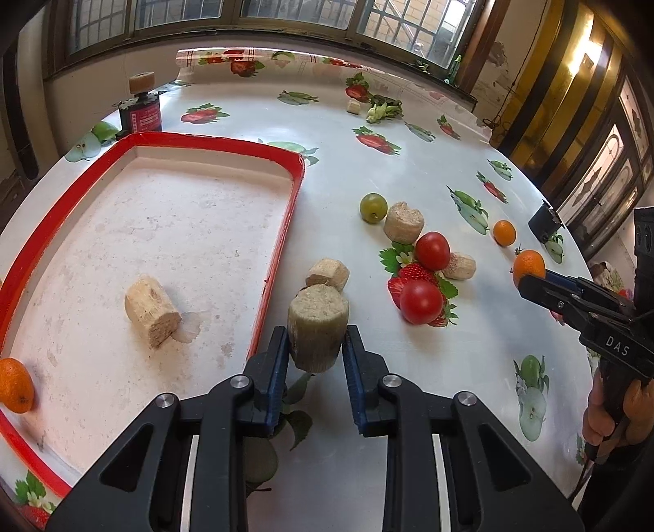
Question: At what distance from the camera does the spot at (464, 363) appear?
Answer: 16.1 centimetres.

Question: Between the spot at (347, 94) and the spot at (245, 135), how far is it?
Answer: 33.9 centimetres.

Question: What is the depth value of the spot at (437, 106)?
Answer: 50.9 centimetres.

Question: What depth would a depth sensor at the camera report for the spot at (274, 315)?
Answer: 15.4 centimetres.

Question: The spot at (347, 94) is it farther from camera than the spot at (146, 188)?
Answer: Yes.

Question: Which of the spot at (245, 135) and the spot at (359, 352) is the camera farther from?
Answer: The spot at (245, 135).

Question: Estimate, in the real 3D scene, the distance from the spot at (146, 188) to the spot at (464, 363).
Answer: 31.2 centimetres.

